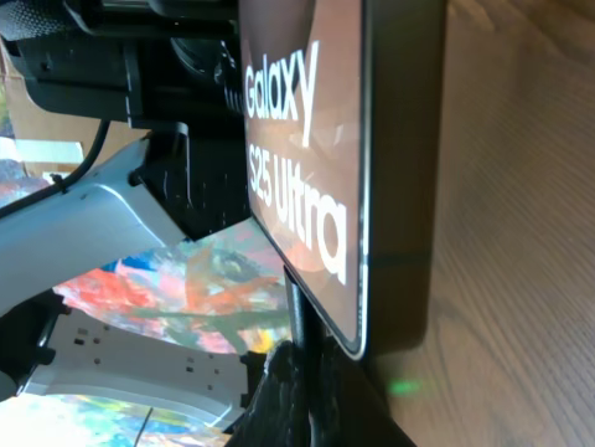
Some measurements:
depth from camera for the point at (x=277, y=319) Roughly 48 in.
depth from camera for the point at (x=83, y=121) Roughly 31 in.
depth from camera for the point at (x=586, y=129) Roughly 8 in.
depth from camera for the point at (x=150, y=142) Roughly 9 in.
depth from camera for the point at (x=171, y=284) Roughly 44 in.
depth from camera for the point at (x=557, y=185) Roughly 9 in.
